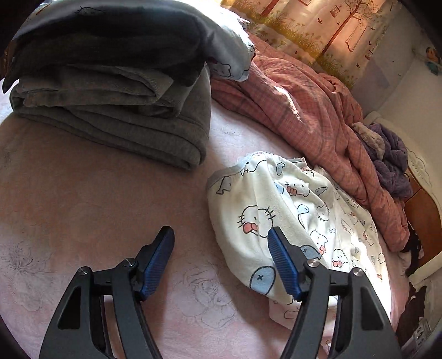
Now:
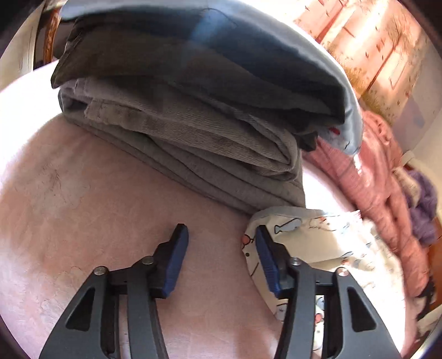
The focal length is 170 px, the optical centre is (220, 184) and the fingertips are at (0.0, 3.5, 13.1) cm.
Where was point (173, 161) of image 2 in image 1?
[85, 124]
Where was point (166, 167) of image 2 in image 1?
[83, 131]
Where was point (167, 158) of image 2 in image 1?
[81, 123]
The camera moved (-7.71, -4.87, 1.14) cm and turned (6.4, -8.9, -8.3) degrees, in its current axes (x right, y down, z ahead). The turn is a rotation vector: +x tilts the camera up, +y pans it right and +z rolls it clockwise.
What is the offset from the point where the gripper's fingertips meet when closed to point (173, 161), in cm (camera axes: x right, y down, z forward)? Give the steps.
In image 1: (85, 124)
Lens distortion: too large to triangulate
Estimated depth ≈ 13.6 cm
Right of the camera ≈ -3.9 cm
Down from the camera ≈ -1.9 cm
From the fingertips = (right, down, depth) − fingertips = (-3.9, -1.9, 13.6) − (0.0, 3.5, 13.1) = (-3.9, -5.4, 0.5) cm
Between the fingers? no
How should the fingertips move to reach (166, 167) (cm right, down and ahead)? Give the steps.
In image 1: (83, 131)
Lens distortion: too large to triangulate
Estimated depth ≈ 13.8 cm
Right of the camera = (x − centre x) × depth / focal length = (166 − 220) × 13.8 / 170 = -4.4 cm
Down from the camera = (y − centre y) × depth / focal length = (167 − 184) × 13.8 / 170 = -1.4 cm
From the fingertips = (right, down, depth) − fingertips = (-4.4, -1.4, 13.8) − (0.0, 3.5, 13.1) = (-4.4, -4.9, 0.7) cm
Between the fingers? no
